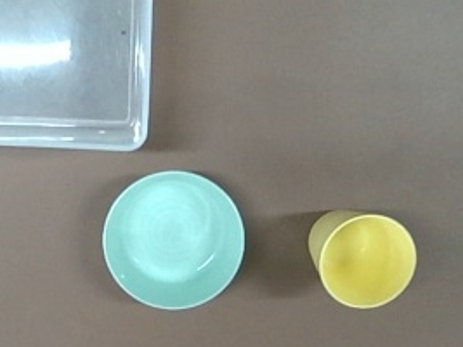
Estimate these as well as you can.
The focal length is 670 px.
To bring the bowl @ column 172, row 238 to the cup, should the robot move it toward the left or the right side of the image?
right
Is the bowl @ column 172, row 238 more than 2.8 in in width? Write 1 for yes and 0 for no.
1
